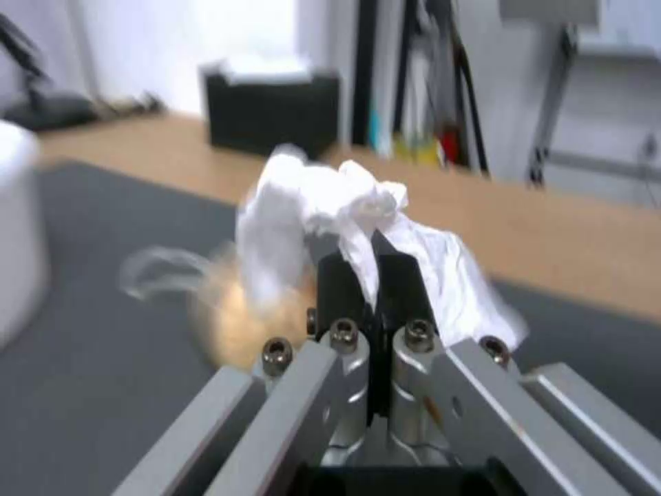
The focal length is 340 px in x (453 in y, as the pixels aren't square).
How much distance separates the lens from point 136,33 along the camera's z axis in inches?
28.68

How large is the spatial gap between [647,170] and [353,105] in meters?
2.484

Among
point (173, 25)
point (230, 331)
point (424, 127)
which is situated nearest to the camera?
point (230, 331)

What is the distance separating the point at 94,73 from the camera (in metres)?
0.777

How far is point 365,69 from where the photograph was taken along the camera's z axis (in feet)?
2.471

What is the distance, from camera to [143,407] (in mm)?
219

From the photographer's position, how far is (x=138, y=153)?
573mm

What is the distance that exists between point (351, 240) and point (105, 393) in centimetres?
20.8

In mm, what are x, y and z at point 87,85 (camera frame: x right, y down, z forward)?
(-565, -282, 778)

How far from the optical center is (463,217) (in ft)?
1.471

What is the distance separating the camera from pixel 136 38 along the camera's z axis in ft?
2.403

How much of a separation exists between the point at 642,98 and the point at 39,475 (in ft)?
9.783

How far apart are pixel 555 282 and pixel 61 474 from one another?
422mm

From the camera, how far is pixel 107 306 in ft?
0.948

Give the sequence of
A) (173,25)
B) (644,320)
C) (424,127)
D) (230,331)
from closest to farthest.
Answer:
(230,331) < (644,320) < (173,25) < (424,127)

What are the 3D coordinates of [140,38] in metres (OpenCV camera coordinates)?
(-0.412, -0.341, 0.728)

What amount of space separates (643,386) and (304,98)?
446 millimetres

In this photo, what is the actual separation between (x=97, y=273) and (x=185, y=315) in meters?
0.113

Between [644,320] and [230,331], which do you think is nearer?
[230,331]

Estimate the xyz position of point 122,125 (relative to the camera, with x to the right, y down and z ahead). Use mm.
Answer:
(-428, -189, 691)

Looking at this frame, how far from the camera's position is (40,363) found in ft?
0.796

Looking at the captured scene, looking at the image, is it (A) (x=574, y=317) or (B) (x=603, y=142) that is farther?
(B) (x=603, y=142)

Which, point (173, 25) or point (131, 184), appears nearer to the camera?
point (131, 184)
